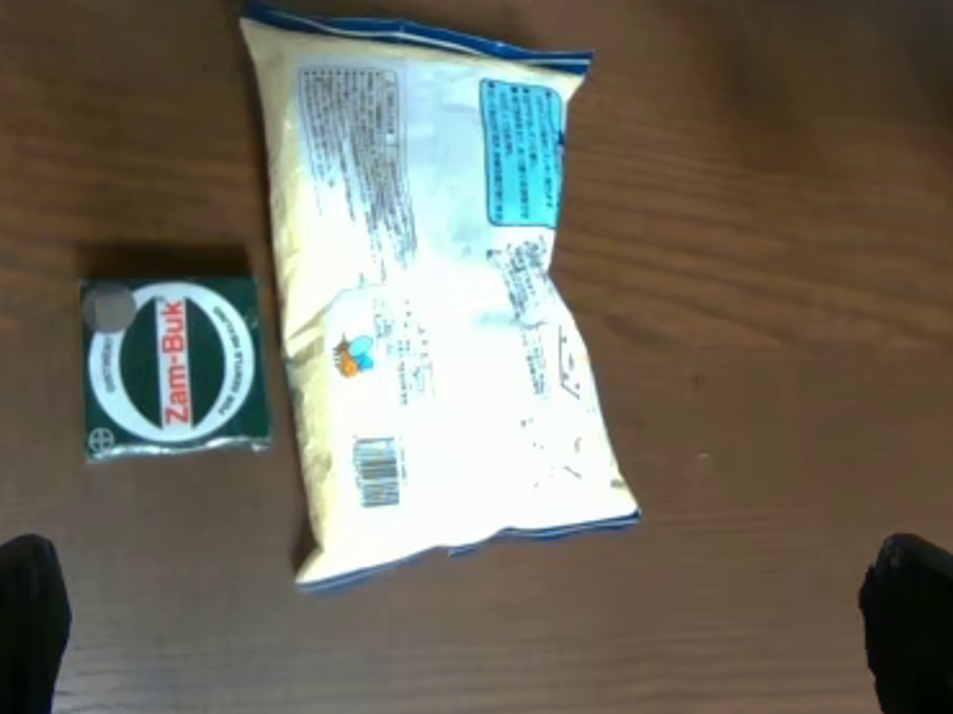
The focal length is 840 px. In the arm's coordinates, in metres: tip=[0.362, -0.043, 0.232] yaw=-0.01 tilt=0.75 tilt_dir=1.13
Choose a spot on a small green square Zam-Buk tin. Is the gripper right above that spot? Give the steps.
Small green square Zam-Buk tin: pixel (173, 328)
Going straight down, the gripper lands at: (224, 501)
Gap right in the picture ~ -0.024 m
Gap up in the picture ~ 0.060 m
Picture right, in the arm's axes = (cos(yaw), sin(yaw)) = (cos(-0.01), sin(-0.01)) = (1.000, -0.010)
Picture up, in the arm's axes = (-sin(yaw), cos(yaw)) = (0.010, 1.000)
Move = gap right * picture right + gap up * picture up = -0.024 * (1.000, -0.010) + 0.060 * (0.010, 1.000) = (-0.023, 0.060) m
New position = tip + move = (0.362, -0.043) + (-0.023, 0.060) = (0.339, 0.017) m
Length of the move = sqrt((-0.023)**2 + 0.060**2) = 0.064 m
Lined up (within 0.02 m)? 0.064 >= 0.02, so no
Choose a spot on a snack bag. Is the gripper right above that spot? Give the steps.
Snack bag: pixel (454, 442)
Going straight down, the gripper lands at: (224, 501)
Gap right in the picture ~ 0.076 m
Gap up in the picture ~ 0.022 m
Picture right, in the arm's axes = (cos(yaw), sin(yaw)) = (cos(-0.01), sin(-0.01)) = (1.000, -0.010)
Picture up, in the arm's axes = (-sin(yaw), cos(yaw)) = (0.010, 1.000)
Move = gap right * picture right + gap up * picture up = 0.076 * (1.000, -0.010) + 0.022 * (0.010, 1.000) = (0.076, 0.021) m
New position = tip + move = (0.362, -0.043) + (0.076, 0.021) = (0.438, -0.022) m
Length of the move = sqrt(0.076**2 + 0.021**2) = 0.079 m
Lined up (within 0.02 m)? 0.079 >= 0.02, so no
